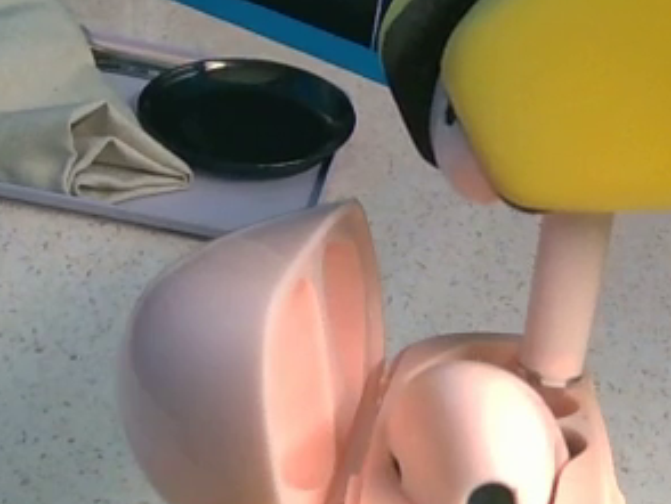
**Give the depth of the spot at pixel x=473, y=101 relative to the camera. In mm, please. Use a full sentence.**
The spot at pixel x=473, y=101 sits 69 mm from the camera.

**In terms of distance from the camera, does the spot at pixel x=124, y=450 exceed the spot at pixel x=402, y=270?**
no

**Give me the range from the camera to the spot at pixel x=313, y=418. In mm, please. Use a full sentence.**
The z-distance from the camera to the spot at pixel x=313, y=418 is 63 mm.

